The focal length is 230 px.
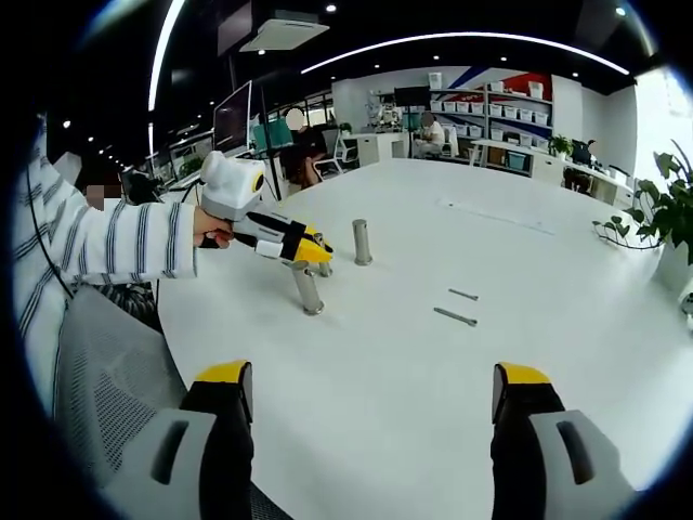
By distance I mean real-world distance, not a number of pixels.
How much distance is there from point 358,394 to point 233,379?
137mm

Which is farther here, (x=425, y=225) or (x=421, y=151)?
(x=421, y=151)

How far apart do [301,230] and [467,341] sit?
0.789ft

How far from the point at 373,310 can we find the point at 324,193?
1.625 feet

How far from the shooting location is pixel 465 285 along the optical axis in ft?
0.897

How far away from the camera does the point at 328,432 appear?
0.481 ft

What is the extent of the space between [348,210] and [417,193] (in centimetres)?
20.4

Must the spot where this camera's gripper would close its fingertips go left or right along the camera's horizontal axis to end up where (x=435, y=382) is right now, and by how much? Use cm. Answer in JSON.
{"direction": "right", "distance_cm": 6.1}

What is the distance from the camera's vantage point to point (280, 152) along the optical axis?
1644mm

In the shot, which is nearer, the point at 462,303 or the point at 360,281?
the point at 462,303

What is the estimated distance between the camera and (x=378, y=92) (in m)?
4.554

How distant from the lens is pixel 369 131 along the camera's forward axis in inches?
195.02

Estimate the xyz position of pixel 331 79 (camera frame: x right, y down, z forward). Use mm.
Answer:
(-782, -4954, 4623)

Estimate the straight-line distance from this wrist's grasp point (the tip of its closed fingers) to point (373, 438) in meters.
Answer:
0.074

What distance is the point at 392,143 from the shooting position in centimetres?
340.3

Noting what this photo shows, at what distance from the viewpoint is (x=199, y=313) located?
27.2cm

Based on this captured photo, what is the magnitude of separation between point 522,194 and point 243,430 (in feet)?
2.587

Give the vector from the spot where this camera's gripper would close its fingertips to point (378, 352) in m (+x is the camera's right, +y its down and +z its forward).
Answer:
(0.013, 0.023, 0.084)

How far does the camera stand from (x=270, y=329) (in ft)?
0.801

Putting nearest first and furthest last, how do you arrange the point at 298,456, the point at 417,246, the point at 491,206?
1. the point at 298,456
2. the point at 417,246
3. the point at 491,206

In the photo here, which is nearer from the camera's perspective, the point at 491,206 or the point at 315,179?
the point at 491,206

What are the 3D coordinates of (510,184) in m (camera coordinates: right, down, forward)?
(0.525, -0.282, 0.648)

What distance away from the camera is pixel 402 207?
0.503 m

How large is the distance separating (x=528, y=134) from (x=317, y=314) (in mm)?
5322

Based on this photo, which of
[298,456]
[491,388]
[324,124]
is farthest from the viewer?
[324,124]

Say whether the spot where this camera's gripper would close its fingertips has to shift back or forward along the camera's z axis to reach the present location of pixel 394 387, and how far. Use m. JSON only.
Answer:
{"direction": "forward", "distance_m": 0.052}

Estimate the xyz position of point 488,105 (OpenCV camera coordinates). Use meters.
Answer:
(2.691, -3.360, 3.405)
